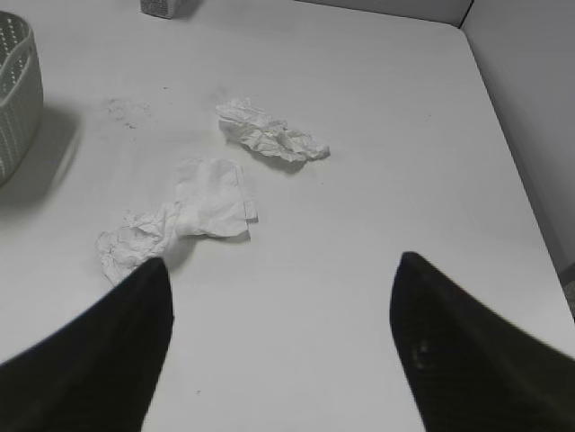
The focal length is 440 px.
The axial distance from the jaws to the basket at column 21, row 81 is 26.7cm.
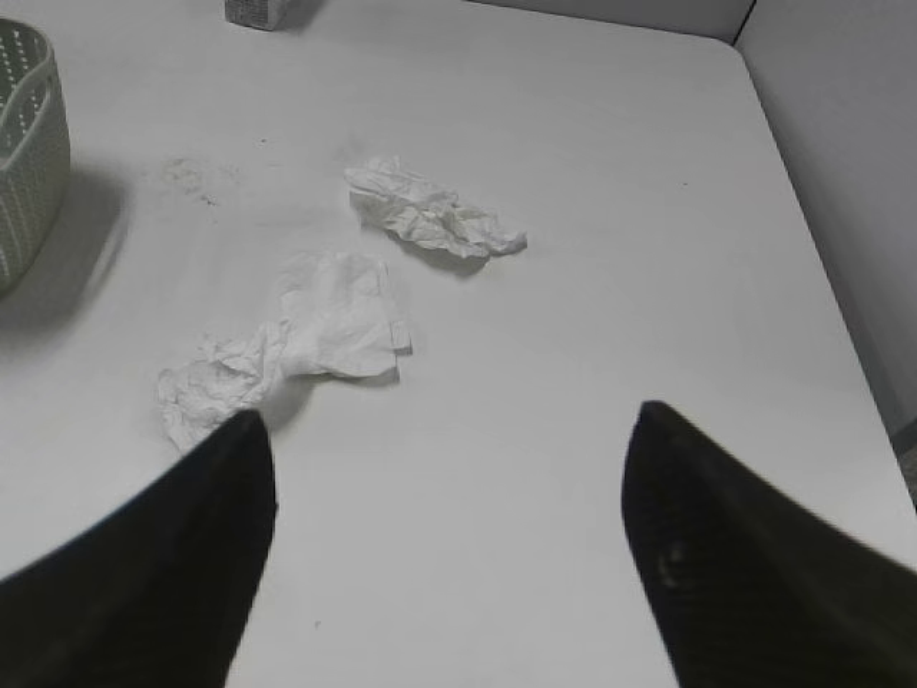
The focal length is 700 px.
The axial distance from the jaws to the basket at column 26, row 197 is 25.4cm.
